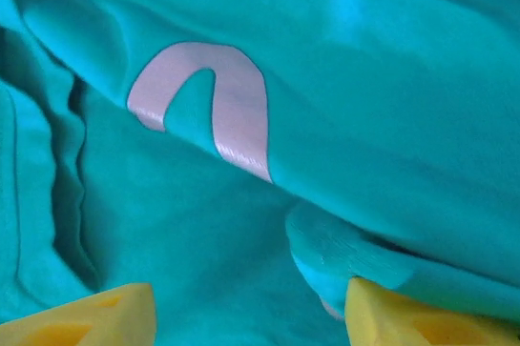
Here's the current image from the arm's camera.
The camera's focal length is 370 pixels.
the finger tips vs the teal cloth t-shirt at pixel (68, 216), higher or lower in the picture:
lower
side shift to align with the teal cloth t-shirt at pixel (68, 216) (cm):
left 7.0
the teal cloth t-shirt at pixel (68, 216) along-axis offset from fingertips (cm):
5.2
